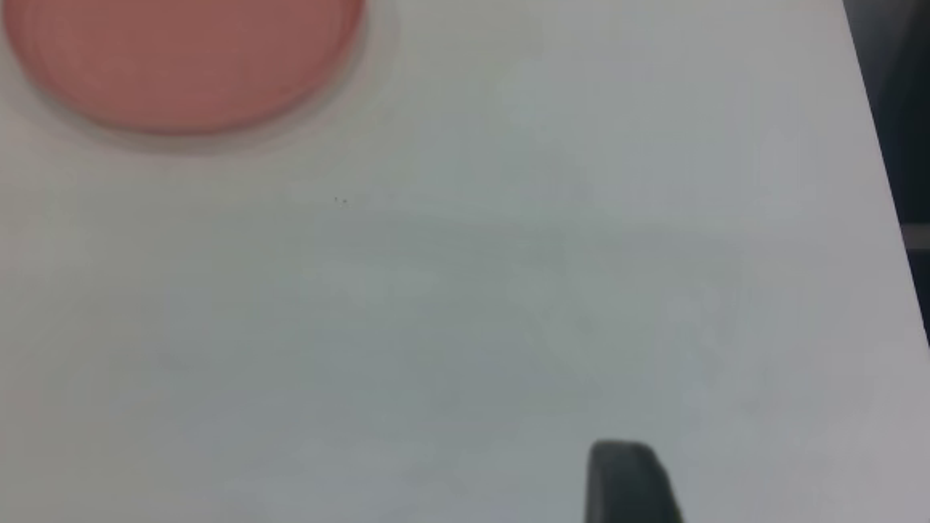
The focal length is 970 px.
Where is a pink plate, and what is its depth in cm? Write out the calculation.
Pixel: (177, 5)
Opposite edges: (4, 4), (363, 4)
Apparent size = 363 - 4 = 359 px
Real size ≈ 20.3 cm
Distance = focal length · real size / apparent size = 970 · 20.3 / 359 = 54.8 cm
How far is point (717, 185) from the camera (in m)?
0.526
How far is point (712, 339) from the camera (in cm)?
47.8
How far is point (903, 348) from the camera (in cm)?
47.9
